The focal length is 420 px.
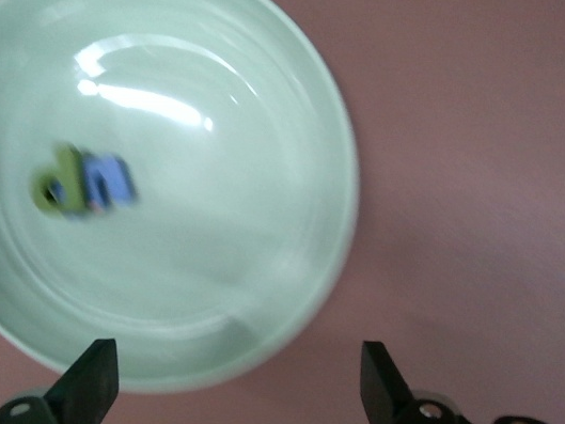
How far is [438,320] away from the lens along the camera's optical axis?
0.223m

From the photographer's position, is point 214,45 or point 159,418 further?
point 159,418

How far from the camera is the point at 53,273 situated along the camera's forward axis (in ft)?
0.696

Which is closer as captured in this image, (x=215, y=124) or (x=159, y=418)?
(x=215, y=124)

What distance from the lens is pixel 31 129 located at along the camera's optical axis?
201 millimetres

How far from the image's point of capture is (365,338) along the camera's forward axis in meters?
0.224

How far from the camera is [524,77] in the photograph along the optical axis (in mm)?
206

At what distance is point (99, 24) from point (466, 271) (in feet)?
0.725

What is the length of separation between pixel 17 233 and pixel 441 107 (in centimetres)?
22.5

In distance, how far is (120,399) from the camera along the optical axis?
0.229m

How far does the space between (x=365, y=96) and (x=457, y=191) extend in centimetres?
6.7

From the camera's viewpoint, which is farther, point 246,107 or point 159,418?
point 159,418

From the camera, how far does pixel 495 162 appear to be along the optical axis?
0.694ft

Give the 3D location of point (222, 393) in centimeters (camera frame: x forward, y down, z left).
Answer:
(22.9, 10.1, 3.3)

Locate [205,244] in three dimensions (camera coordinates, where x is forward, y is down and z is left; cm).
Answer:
(21.2, 1.6, 4.0)

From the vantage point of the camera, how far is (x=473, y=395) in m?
0.230

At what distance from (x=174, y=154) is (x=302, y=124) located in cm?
6.6

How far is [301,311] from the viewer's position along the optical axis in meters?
0.196

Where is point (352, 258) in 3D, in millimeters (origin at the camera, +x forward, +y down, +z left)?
(218, 24, -36)

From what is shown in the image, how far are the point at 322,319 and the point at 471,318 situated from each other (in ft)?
0.260

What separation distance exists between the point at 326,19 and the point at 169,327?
17.3 centimetres
